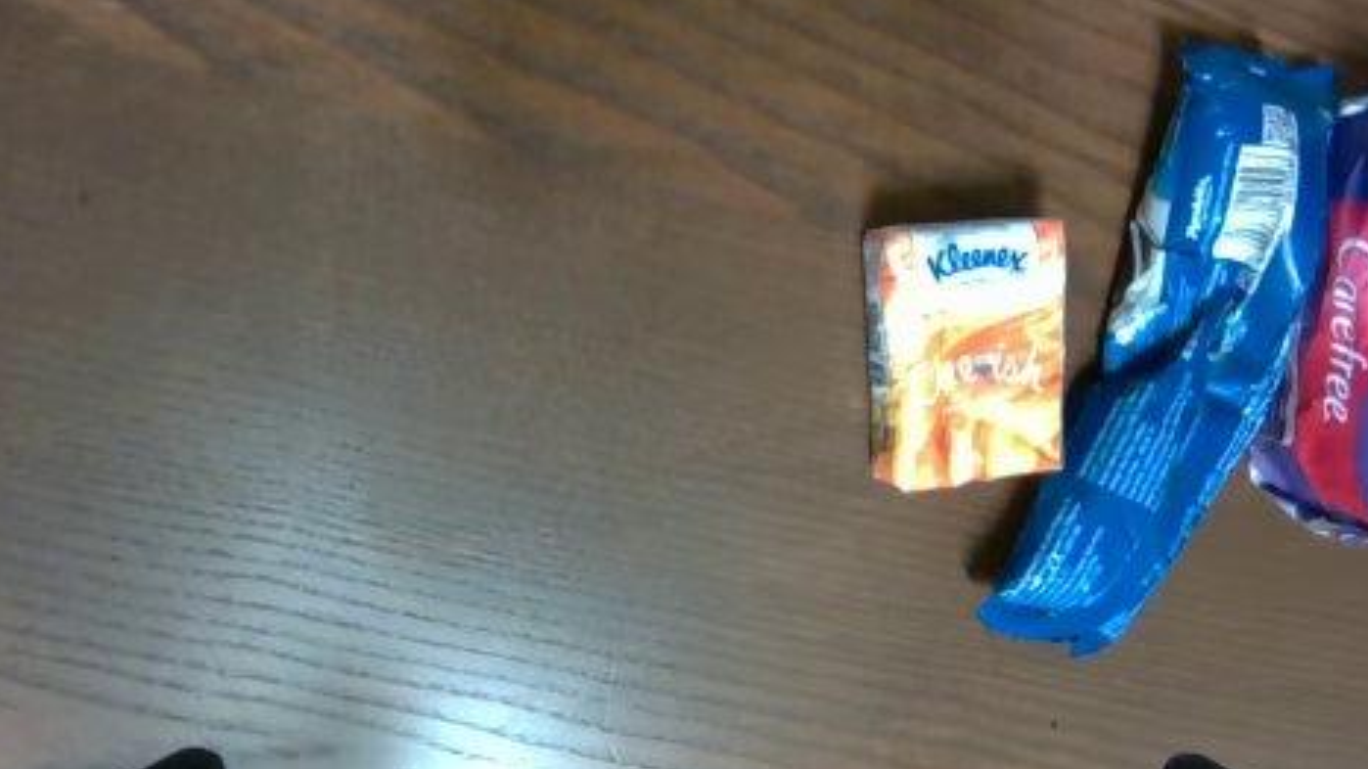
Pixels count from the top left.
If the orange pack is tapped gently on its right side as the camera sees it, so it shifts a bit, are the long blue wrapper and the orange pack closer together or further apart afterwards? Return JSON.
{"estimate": "further apart"}

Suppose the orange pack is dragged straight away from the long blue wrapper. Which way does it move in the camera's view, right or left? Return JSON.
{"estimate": "left"}

